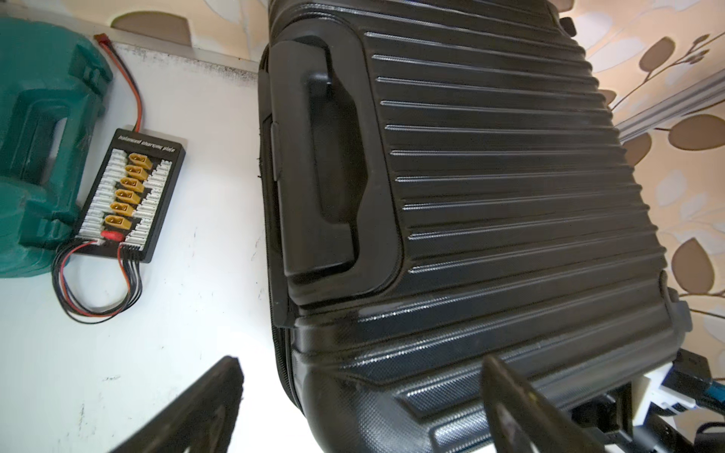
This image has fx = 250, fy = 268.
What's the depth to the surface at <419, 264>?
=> approx. 157 millimetres
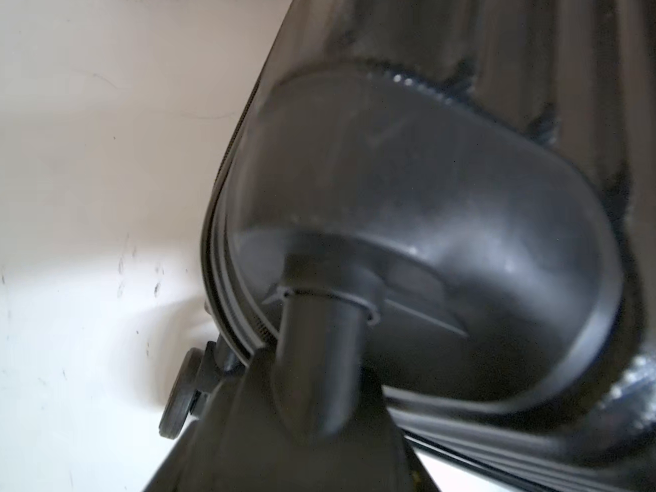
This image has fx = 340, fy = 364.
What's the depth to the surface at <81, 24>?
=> approx. 259 millimetres
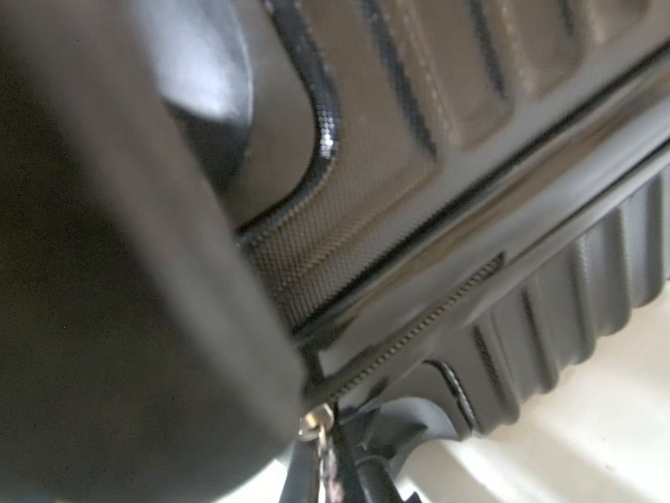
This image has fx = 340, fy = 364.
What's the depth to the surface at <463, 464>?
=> approx. 160 millimetres
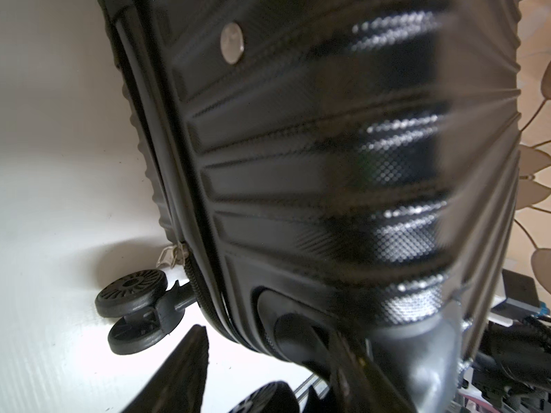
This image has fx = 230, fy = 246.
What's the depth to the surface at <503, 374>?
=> approx. 267 millimetres
